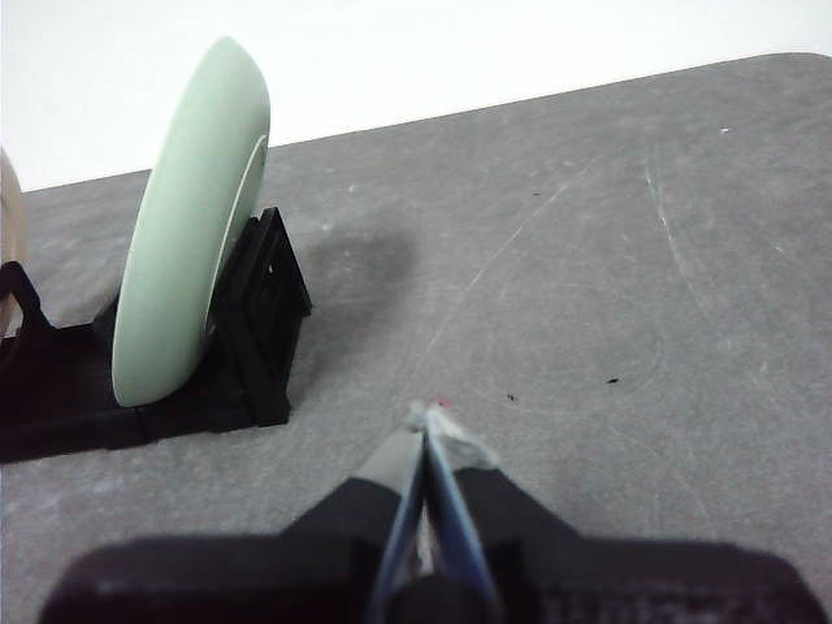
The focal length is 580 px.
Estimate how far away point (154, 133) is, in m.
0.723
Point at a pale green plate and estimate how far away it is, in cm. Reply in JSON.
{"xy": [203, 185], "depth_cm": 23.5}
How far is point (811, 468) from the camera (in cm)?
23.7
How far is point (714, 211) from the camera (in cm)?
41.6
